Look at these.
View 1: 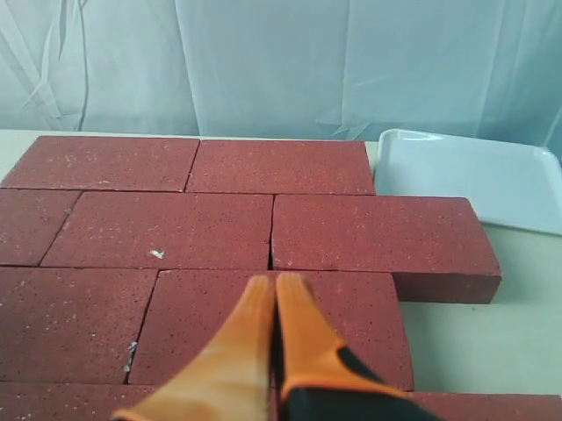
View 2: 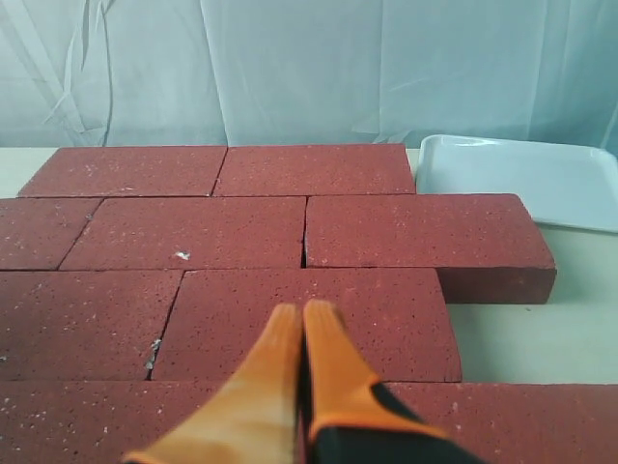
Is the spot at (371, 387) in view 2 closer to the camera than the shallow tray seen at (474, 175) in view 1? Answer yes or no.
yes
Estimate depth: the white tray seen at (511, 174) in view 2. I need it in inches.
25.6
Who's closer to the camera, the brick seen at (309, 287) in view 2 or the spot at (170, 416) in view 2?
spot at (170, 416) in view 2
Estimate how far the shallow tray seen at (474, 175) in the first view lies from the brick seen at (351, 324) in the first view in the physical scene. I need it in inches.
14.0
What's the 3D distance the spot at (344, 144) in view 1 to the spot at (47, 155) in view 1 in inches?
16.1
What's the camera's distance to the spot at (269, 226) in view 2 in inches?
19.8
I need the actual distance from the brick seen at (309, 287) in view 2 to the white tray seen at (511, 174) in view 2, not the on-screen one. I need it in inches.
14.7
